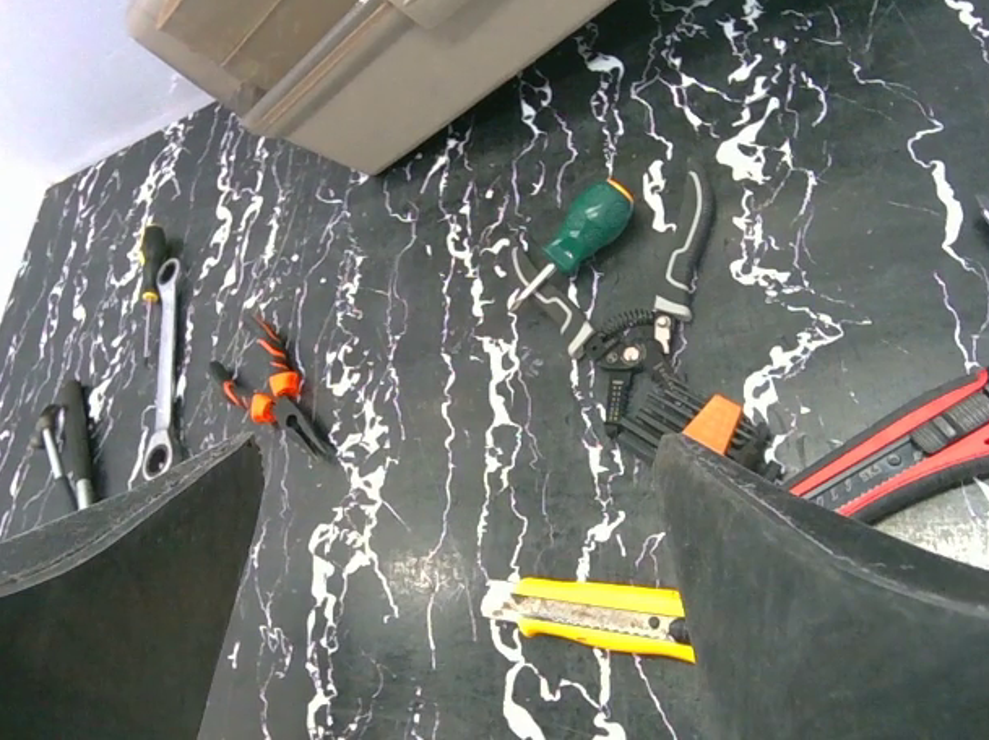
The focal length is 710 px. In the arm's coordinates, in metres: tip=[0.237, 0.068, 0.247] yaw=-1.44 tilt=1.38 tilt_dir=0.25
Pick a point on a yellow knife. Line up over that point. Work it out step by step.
Yellow knife: at (596, 615)
Going straight down, the gripper lands at: (713, 588)
Gap right in the picture ≈ -0.055 m
Gap up in the picture ≈ -0.010 m
Picture right, in the arm's axes = (cos(yaw), sin(yaw)) = (cos(-1.44), sin(-1.44)) = (0.130, -0.991)
Picture up, in the arm's axes = (-sin(yaw), cos(yaw)) = (0.991, 0.130)
Move = gap right × picture right + gap up × picture up = -0.055 × (0.130, -0.991) + (-0.010) × (0.991, 0.130) = (-0.017, 0.053) m
New position = tip + move = (0.237, 0.068) + (-0.017, 0.053) = (0.220, 0.121) m
Length of the move = √((-0.017)² + 0.053²) = 0.056 m
Lined up before the move (within 0.02 m)? 0.056 ≥ 0.02, so no
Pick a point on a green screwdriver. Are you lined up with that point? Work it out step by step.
Green screwdriver: at (578, 231)
Going straight down, the gripper lands at: (713, 588)
Gap right in the picture ≈ -0.038 m
Gap up in the picture ≈ 0.204 m
Picture right, in the arm's axes = (cos(yaw), sin(yaw)) = (cos(-1.44), sin(-1.44)) = (0.130, -0.991)
Picture up, in the arm's axes = (-sin(yaw), cos(yaw)) = (0.991, 0.130)
Move = gap right × picture right + gap up × picture up = -0.038 × (0.130, -0.991) + 0.204 × (0.991, 0.130) = (0.197, 0.064) m
New position = tip + move = (0.237, 0.068) + (0.197, 0.064) = (0.434, 0.132) m
Length of the move = √(0.197² + 0.064²) = 0.207 m
Lined up (within 0.02 m)? 0.207 ≥ 0.02, so no
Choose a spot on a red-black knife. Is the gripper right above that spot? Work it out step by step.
Red-black knife: at (937, 438)
Going straight down, the gripper lands at: (713, 588)
Gap right in the picture ≈ 0.105 m
Gap up in the picture ≈ 0.047 m
Picture right, in the arm's axes = (cos(yaw), sin(yaw)) = (cos(-1.44), sin(-1.44)) = (0.130, -0.991)
Picture up, in the arm's axes = (-sin(yaw), cos(yaw)) = (0.991, 0.130)
Move = gap right × picture right + gap up × picture up = 0.105 × (0.130, -0.991) + 0.047 × (0.991, 0.130) = (0.060, -0.098) m
New position = tip + move = (0.237, 0.068) + (0.060, -0.098) = (0.297, -0.030) m
Length of the move = √(0.060² + (-0.098)²) = 0.115 m
Lined up (within 0.02 m)? 0.115 ≥ 0.02, so no
